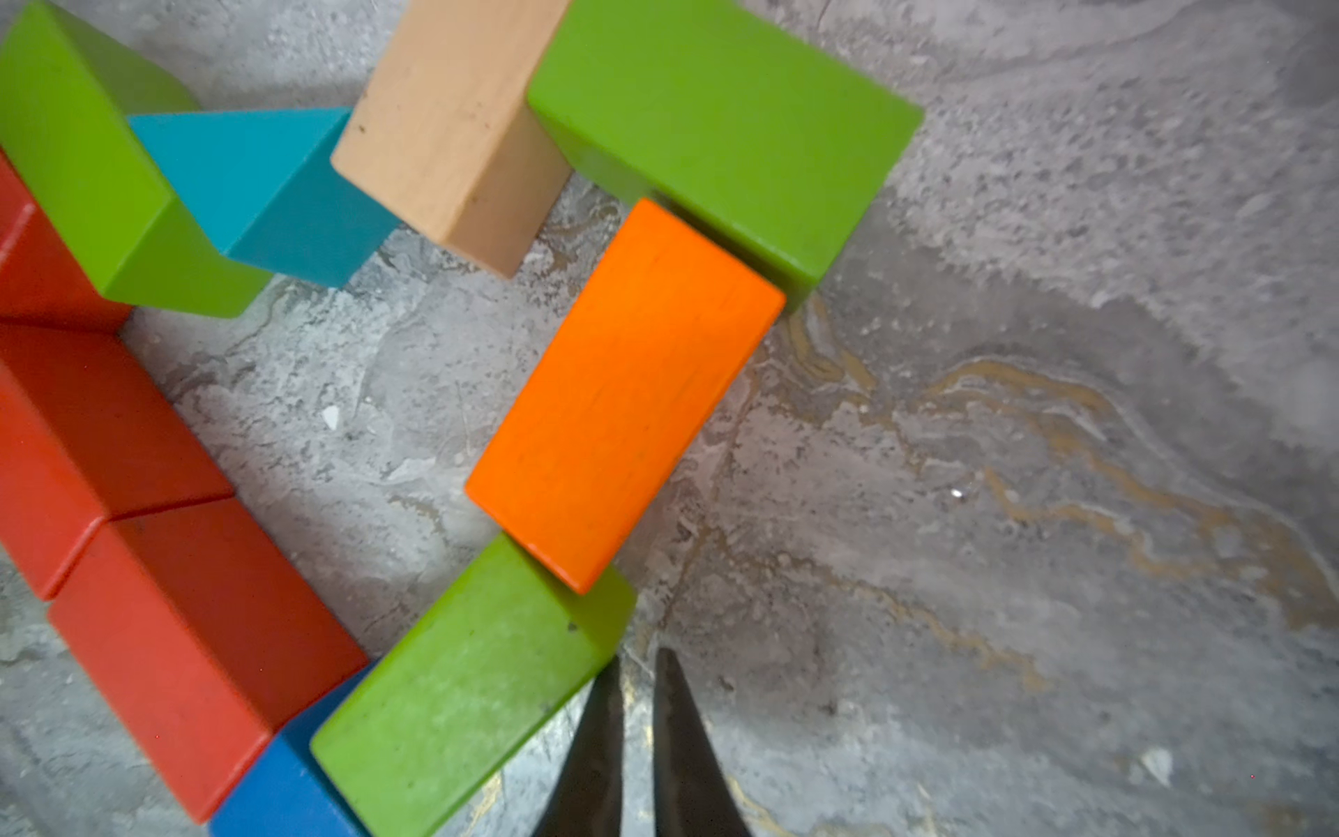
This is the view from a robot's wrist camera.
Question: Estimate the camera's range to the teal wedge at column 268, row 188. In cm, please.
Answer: Approximately 9.5 centimeters.

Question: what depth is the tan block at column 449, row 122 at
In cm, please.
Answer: Approximately 8.7 centimeters.

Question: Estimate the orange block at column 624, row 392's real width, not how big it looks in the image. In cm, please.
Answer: Approximately 3.0 centimeters.

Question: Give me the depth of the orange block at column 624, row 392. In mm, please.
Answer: Approximately 82 millimeters.

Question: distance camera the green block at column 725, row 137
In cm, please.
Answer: Approximately 7.7 centimeters.

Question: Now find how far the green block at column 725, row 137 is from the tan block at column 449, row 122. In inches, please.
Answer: Approximately 2.0 inches.

